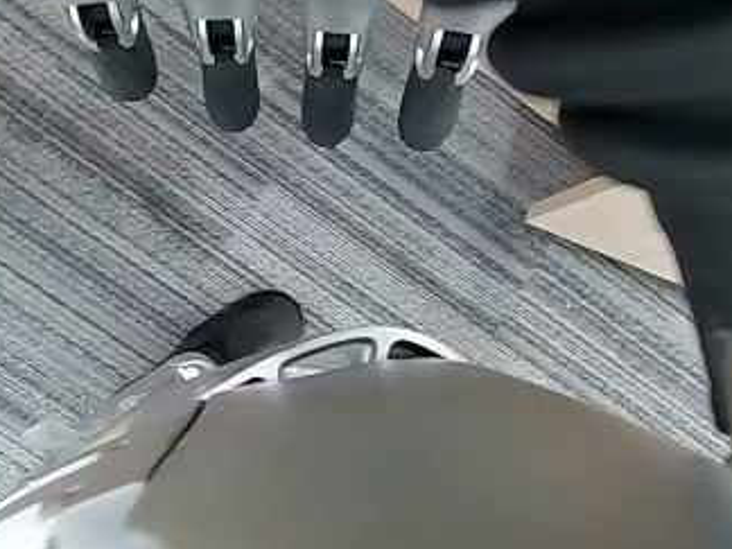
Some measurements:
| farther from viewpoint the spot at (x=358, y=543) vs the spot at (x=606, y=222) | spot at (x=606, y=222) |
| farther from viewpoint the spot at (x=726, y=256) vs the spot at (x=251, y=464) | spot at (x=251, y=464) |
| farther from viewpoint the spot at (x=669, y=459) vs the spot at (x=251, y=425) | spot at (x=251, y=425) |
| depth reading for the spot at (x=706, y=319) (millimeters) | 91 |
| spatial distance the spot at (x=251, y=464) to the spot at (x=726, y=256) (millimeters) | 68 |
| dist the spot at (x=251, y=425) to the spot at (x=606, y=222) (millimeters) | 541 |
